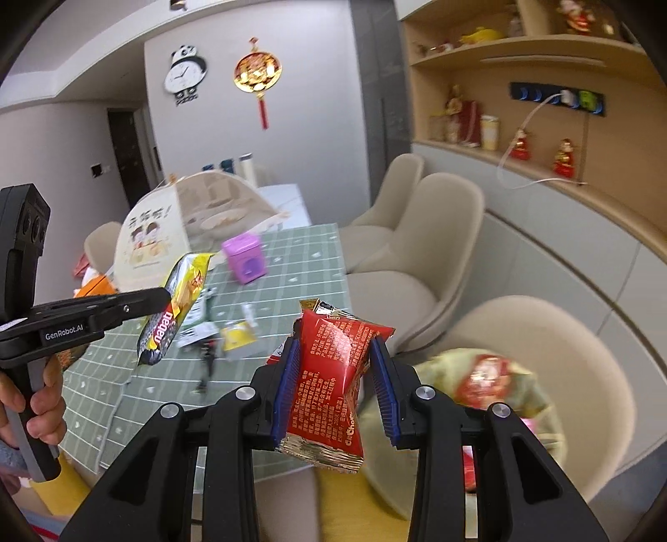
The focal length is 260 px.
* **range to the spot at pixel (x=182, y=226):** 24.1in.
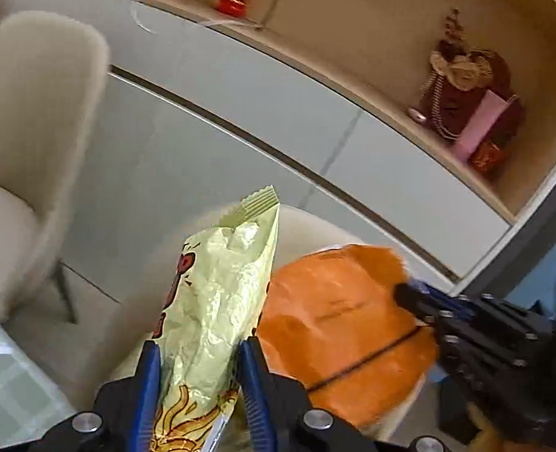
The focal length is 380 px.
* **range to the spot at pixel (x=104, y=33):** 29.3in.
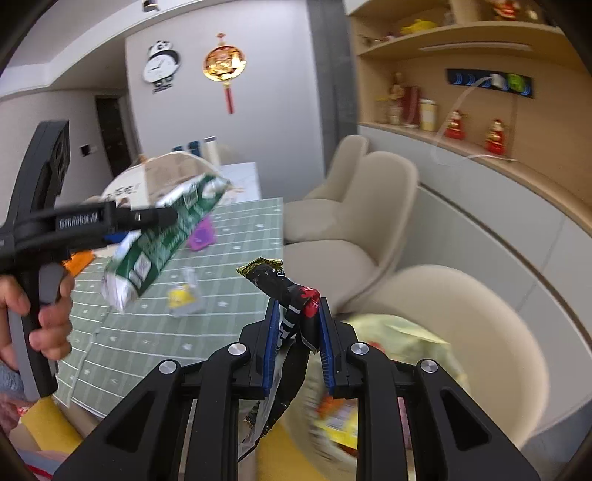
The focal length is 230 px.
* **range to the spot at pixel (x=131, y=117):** 114.0in.
